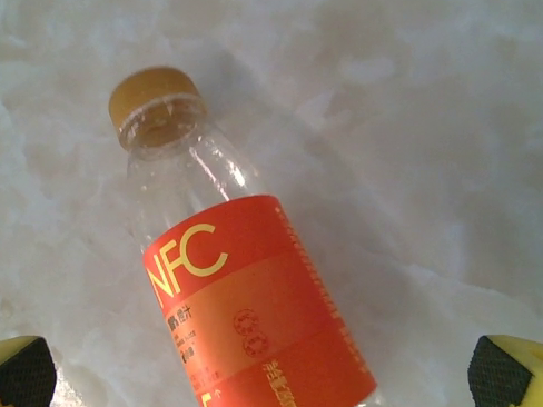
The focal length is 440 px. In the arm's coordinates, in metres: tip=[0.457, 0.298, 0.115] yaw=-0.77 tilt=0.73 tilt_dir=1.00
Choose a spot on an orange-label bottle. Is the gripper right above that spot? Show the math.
Orange-label bottle: at (274, 363)
Spot straight below the gripper: (286, 343)
Gap right in the picture ≈ -0.003 m
Gap up in the picture ≈ -0.006 m
Picture right, in the arm's axes = (cos(yaw), sin(yaw)) = (cos(-0.77), sin(-0.77)) = (0.718, -0.696)
Picture up, in the arm's axes = (-sin(yaw), cos(yaw)) = (0.696, 0.718)
Move = gap right × picture right + gap up × picture up = -0.003 × (0.718, -0.696) + (-0.006) × (0.696, 0.718) = (-0.006, -0.002) m
Target = tip + move = (0.457, 0.298) + (-0.006, -0.002) = (0.451, 0.296) m
Length of the move = √((-0.006)² + (-0.002)²) = 0.006 m
Lined up (within 0.02 m)? 0.006 < 0.02, so yes
